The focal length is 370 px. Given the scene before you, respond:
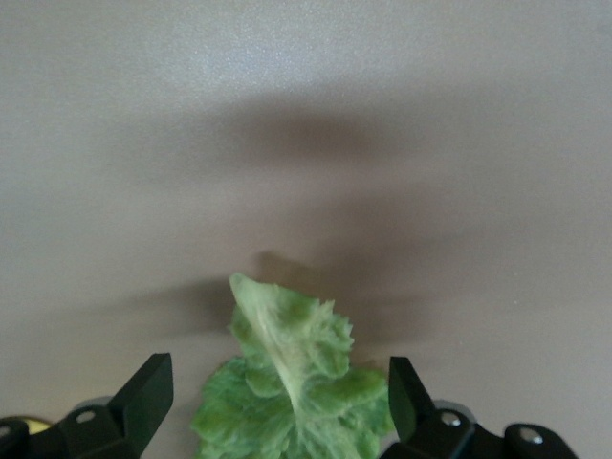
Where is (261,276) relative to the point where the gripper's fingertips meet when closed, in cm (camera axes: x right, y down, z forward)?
(-1.3, -3.7, 2.3)

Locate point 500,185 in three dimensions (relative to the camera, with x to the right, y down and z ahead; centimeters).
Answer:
(9.0, -2.1, 17.2)

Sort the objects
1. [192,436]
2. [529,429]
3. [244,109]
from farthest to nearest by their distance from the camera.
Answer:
1. [192,436]
2. [244,109]
3. [529,429]

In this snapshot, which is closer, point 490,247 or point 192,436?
point 490,247

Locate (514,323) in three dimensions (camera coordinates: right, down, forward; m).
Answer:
(0.111, 0.050, 0.198)

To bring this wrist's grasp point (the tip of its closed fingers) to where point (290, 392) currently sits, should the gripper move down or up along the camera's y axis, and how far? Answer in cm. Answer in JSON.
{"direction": "down", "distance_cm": 2.0}

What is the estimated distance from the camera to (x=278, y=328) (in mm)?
163

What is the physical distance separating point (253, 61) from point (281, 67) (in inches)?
0.46

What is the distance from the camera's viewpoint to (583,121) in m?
0.163

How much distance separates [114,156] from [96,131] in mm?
13

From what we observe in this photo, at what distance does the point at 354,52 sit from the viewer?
152 mm

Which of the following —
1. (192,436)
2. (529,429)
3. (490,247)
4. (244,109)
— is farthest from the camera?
(192,436)

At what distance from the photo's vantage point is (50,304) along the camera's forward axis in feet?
0.625

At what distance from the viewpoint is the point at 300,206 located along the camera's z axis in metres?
0.174

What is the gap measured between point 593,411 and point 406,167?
0.191 m

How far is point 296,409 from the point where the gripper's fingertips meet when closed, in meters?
0.044

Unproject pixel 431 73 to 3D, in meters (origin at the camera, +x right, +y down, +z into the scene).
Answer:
(0.052, -0.067, 0.155)

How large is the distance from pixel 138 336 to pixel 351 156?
0.146 m

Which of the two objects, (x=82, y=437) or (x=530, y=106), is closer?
(x=82, y=437)

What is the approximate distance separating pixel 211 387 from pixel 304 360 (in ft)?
0.213

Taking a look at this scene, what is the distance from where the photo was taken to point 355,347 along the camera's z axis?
0.202 meters

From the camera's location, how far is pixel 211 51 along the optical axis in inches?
5.97

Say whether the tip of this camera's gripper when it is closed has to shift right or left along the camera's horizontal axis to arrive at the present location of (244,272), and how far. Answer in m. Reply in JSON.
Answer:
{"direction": "left", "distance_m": 0.021}

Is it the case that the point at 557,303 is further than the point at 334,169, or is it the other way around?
the point at 557,303

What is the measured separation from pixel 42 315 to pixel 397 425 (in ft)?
0.603

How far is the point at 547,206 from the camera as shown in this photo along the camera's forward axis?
176mm

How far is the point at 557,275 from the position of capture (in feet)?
0.617
